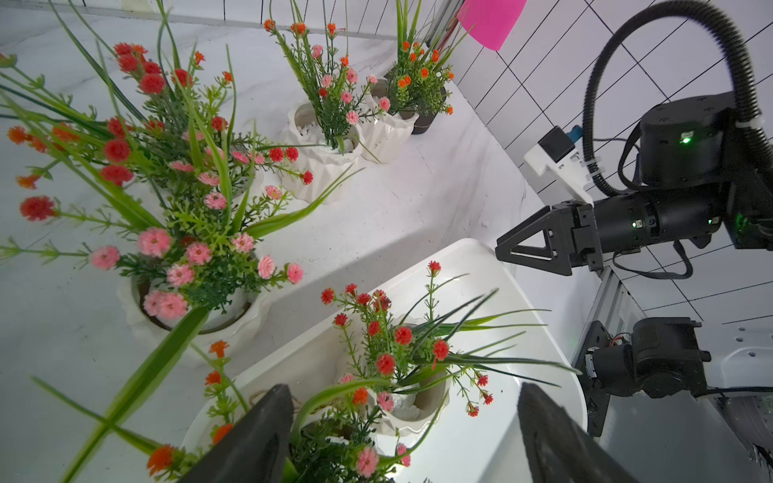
1. Sideways move to line up with the potted gypsophila at <323, 121>, please. Use cm. Format: JSON Count right as positive.
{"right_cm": -7.5}
2. Measure the sideways offset of the pot at <320, 159> from the jaws. Use cm. Format: JSON Positive means right.
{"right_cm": -8.1}
3. For the potted gypsophila at <323, 121>, give the up-or-down offset from the gripper's boresight in the wrist image. Use cm. Format: JSON Positive means down.
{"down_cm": -6.6}
4. How much reach is still needed along the approach axis to get level with the potted gypsophila at <323, 121>, in cm? Format: JSON
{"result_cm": 23.2}
